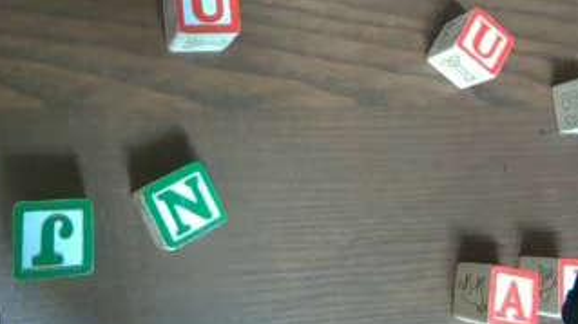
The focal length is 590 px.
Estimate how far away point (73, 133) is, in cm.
27.3
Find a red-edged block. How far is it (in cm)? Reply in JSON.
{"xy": [515, 283], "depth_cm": 30.0}
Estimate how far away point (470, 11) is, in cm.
36.7
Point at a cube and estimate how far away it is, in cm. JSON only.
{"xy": [182, 203], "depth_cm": 25.2}
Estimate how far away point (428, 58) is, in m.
0.345
